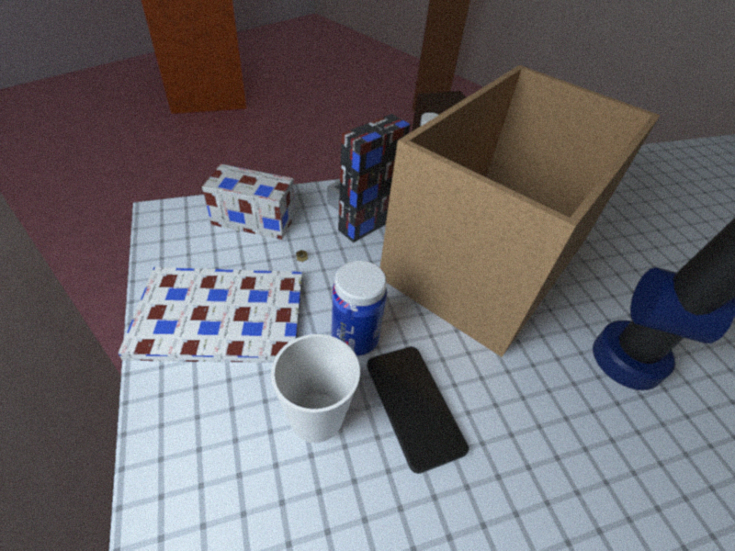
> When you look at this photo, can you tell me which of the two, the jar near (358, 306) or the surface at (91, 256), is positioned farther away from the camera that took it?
surface at (91, 256)
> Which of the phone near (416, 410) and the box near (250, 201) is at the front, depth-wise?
phone
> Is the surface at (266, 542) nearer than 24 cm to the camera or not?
no
